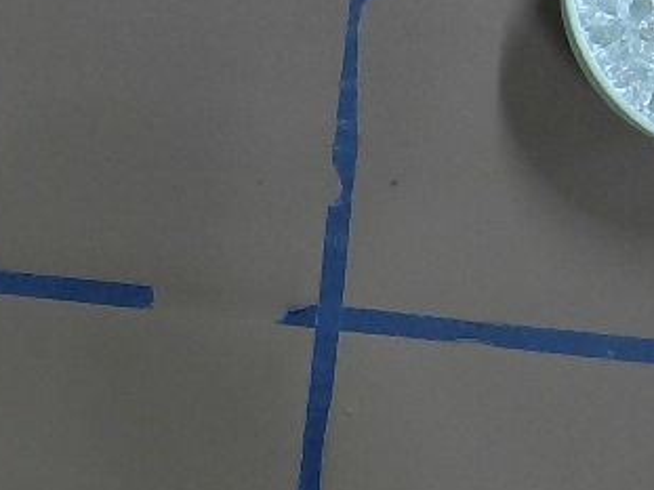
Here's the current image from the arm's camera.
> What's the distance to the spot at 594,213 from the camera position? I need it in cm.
Maybe 40.2 cm.
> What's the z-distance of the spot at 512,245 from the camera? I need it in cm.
I'd say 40.1 cm.
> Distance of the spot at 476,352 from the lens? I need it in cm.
40.1 cm or so.
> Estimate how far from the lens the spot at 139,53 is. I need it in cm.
Roughly 39.6 cm from the viewpoint.
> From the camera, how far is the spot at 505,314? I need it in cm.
Depth: 40.1 cm.
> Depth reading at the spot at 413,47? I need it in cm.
40.0 cm, roughly.
